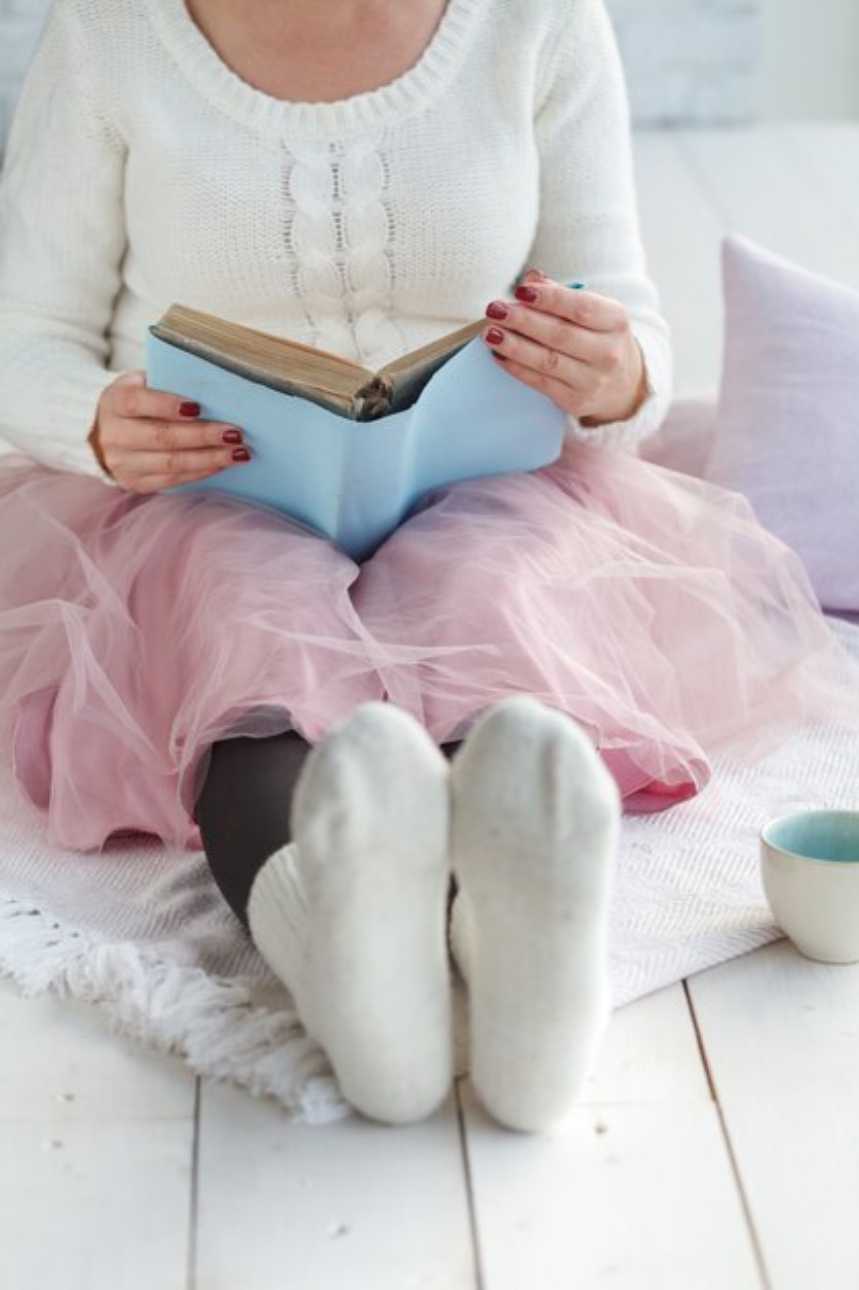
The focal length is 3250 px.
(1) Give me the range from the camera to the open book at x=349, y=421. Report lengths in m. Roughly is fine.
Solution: Roughly 2.03m.
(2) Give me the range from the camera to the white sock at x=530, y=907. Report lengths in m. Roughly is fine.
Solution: Roughly 1.76m.
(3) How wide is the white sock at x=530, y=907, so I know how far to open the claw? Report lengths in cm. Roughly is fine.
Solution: Just about 8cm.
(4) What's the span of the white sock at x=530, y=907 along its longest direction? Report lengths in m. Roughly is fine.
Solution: Roughly 0.23m.
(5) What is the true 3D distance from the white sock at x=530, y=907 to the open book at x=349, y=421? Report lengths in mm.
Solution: 407mm or so.
